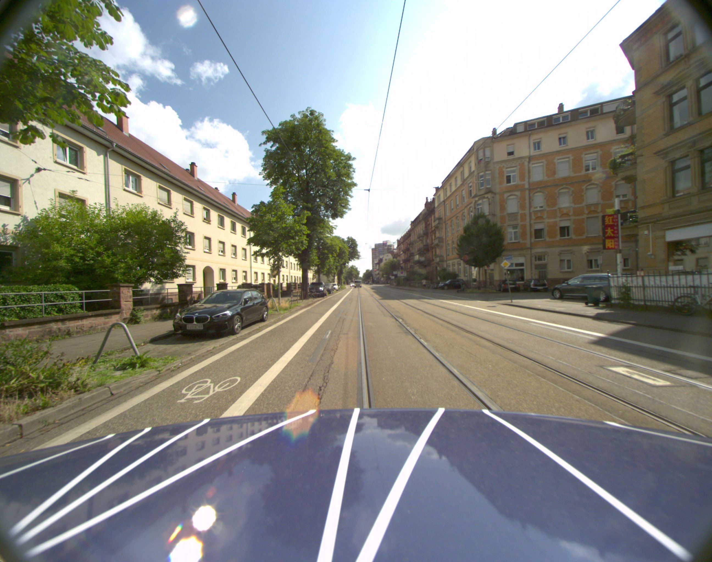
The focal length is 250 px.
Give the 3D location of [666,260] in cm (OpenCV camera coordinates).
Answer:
(1704, -128, 1377)

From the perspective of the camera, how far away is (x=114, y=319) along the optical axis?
9068mm

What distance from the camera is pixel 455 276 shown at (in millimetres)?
38374

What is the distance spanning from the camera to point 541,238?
35.6 meters

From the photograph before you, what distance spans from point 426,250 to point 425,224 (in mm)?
6725

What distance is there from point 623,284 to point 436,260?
4136 cm

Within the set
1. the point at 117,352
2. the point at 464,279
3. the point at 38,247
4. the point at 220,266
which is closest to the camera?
the point at 117,352

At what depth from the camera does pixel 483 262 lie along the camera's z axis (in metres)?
28.7

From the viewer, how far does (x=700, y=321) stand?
7.93m

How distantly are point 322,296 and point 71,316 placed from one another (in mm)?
20325

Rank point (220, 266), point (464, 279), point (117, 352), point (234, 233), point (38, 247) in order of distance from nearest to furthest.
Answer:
point (117, 352)
point (38, 247)
point (220, 266)
point (234, 233)
point (464, 279)

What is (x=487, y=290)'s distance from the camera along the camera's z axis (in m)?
29.1

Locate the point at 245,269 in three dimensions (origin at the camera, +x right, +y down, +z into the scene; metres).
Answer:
(-14.76, -1.88, 32.95)

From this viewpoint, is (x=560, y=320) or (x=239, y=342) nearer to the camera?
(x=239, y=342)

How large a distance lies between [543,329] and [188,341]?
11185 mm

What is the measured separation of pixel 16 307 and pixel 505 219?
39.5 metres

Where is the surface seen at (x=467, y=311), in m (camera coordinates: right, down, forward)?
(5.44, 1.39, 12.37)

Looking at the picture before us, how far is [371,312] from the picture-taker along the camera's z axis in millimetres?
13464

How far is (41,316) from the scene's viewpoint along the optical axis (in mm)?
7244

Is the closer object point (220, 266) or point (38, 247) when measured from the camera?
point (38, 247)

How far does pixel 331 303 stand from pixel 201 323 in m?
13.2

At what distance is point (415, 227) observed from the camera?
2867 inches
